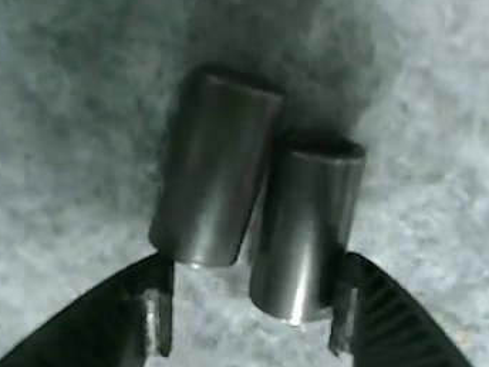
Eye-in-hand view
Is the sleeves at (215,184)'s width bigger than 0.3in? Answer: Yes
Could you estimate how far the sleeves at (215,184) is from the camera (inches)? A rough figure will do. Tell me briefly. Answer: About 4in from the camera.
